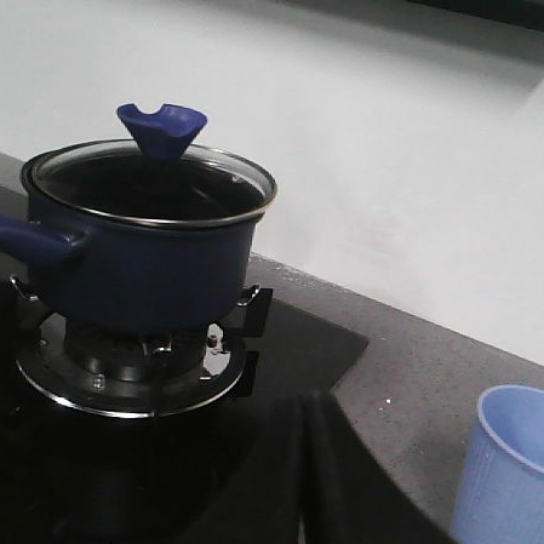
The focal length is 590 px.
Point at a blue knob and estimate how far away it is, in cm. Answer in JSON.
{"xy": [162, 127], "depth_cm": 40.4}
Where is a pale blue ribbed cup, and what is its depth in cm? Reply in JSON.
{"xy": [536, 491], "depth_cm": 29.8}
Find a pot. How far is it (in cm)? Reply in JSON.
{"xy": [149, 255], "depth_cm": 36.9}
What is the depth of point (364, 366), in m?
0.542
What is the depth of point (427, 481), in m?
0.425
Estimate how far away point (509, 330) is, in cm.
61.6
